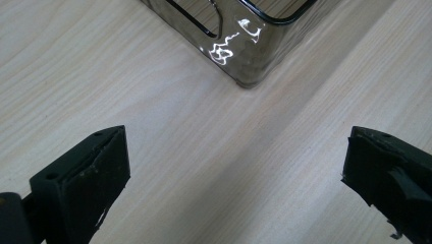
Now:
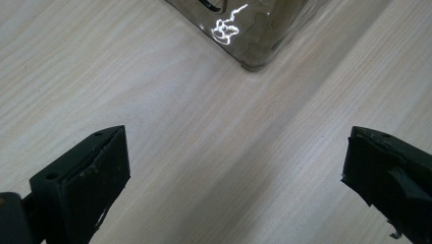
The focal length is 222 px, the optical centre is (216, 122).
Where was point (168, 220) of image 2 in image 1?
[168, 221]
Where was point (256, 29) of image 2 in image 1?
[247, 53]
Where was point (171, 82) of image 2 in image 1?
[173, 97]
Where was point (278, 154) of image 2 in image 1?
[269, 162]
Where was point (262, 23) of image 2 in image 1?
[251, 49]
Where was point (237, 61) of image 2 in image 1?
[233, 79]
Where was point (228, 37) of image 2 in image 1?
[224, 58]
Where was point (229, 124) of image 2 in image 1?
[225, 135]
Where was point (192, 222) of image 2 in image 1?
[189, 224]
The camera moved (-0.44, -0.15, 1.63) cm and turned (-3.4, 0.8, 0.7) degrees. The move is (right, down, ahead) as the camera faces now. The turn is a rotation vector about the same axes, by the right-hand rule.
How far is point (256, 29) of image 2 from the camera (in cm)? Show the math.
Match in image 1: (247, 53)
Lens distortion: small
Without the rotation = (247, 53) rotated by (3.4, -0.8, -0.7) degrees = (244, 38)
Disparity in x = 244 - 256 = -12 px
Pixels from centre = 244 - 216 = 28 px
Depth = (focal length * move right - pixels from centre * move ahead) / disparity = (222 * (-0.44) - 28 * 1.63) / (-12) = (-97.68 - 45.64) / (-12) = -143.32 / (-12) = 11.9 cm
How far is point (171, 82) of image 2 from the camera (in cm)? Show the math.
Match in image 1: (173, 97)
Lens distortion: small
Without the rotation = (173, 97) rotated by (3.4, -0.8, -0.7) degrees = (169, 84)
Disparity in x = 169 - 171 = -2 px, too small to triangulate
Depth ≈ 15.0 cm
